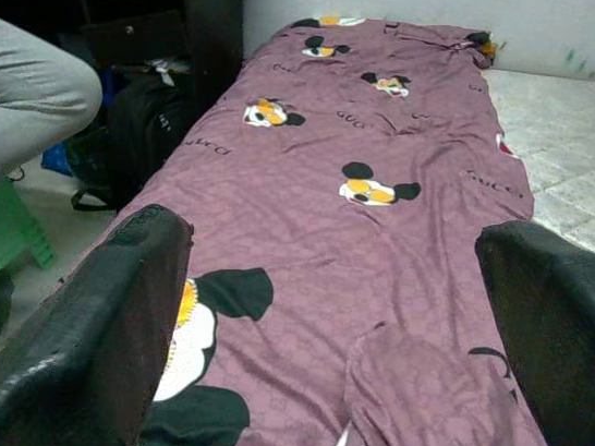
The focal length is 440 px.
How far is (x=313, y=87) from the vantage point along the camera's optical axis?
1009 millimetres

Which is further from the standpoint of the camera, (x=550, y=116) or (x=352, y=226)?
(x=550, y=116)

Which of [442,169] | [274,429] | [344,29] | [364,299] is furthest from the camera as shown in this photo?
[344,29]

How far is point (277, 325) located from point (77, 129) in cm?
63.7

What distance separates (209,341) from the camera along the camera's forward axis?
0.460 metres

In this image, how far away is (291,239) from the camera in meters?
0.606

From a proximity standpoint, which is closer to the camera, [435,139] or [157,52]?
[435,139]

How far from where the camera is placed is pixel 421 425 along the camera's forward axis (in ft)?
1.135

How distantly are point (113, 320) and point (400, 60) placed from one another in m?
1.209

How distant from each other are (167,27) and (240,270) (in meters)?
0.785

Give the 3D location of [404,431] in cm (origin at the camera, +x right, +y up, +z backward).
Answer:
(8.1, -15.8, -34.0)

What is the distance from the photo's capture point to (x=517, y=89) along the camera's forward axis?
44.78 inches

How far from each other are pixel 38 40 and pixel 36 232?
44.1 centimetres

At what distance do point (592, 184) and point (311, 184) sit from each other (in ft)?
1.657

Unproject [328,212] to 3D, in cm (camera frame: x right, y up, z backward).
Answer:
(4.5, 1.6, -65.8)

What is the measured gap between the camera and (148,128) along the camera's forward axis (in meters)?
1.064

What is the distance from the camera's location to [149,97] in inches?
42.56

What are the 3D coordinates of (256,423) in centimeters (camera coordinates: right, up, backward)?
(-3.6, -17.6, -39.3)

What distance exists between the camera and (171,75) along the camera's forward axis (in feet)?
3.781

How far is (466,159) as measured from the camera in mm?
790

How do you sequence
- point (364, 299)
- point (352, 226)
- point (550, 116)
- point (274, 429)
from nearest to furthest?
point (274, 429) → point (364, 299) → point (352, 226) → point (550, 116)

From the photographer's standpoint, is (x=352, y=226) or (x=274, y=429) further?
(x=352, y=226)

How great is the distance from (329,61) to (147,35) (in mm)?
457
